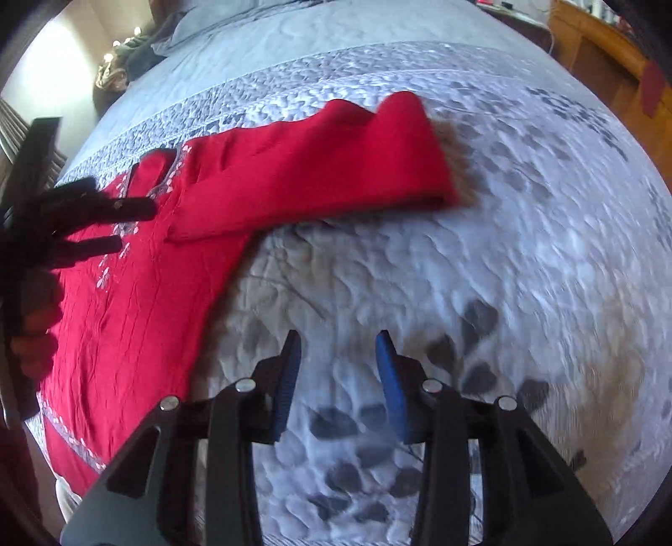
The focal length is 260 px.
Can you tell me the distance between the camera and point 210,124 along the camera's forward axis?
0.32 m

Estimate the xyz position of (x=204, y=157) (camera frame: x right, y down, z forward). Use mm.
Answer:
(-170, -151, 272)

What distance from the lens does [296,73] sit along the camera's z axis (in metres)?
0.33

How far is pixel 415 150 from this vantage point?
159mm

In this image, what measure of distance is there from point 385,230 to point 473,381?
0.11 m

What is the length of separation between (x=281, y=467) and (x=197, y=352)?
0.330 feet

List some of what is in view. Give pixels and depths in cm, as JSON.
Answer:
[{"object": "grey-white quilt", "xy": [504, 251], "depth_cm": 14.8}]

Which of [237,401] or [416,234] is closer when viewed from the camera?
[237,401]

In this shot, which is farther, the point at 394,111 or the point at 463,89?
the point at 463,89

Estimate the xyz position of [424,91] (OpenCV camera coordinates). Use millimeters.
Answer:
(102, -217, 234)

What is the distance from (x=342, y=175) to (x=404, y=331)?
12.2 cm

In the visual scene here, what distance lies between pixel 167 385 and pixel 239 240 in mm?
133

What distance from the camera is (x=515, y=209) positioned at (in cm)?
15.7

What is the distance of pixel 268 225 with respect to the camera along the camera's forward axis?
193 mm

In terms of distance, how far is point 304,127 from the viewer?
22.0 centimetres

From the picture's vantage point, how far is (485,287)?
14.3cm

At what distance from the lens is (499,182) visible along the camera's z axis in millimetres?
168

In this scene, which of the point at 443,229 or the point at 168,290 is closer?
the point at 443,229
